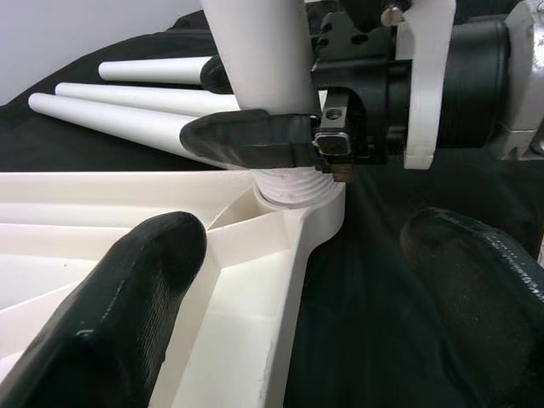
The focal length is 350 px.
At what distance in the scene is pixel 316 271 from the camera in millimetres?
236

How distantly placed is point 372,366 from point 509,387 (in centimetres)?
13.6

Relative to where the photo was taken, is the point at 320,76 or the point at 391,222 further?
the point at 391,222

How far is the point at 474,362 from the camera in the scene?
0.071 meters

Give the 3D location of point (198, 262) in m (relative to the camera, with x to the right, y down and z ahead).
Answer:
(-0.022, 0.017, 0.096)

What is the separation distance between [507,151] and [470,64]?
0.121 feet

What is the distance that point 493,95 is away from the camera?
4.87 inches

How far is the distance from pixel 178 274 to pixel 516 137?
12.6 cm

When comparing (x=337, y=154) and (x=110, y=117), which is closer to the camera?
(x=337, y=154)

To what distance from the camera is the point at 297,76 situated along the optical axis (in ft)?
0.489

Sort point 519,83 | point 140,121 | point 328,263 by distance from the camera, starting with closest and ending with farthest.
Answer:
point 519,83 → point 328,263 → point 140,121

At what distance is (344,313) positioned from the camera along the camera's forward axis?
0.210 m

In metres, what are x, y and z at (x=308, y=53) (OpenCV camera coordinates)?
(0.014, -0.064, 0.148)

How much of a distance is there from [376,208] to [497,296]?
207mm

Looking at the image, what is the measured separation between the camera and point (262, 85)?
0.150 metres

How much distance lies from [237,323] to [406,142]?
0.129 meters

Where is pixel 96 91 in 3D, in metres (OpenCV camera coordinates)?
(-0.221, -0.136, 0.419)

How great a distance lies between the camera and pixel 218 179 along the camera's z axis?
23.3cm

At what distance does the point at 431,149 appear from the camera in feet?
0.442

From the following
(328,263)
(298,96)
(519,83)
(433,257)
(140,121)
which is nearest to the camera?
(433,257)

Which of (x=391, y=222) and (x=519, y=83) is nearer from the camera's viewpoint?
(x=519, y=83)

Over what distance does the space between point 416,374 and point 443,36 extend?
160mm

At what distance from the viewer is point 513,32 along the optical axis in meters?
0.120
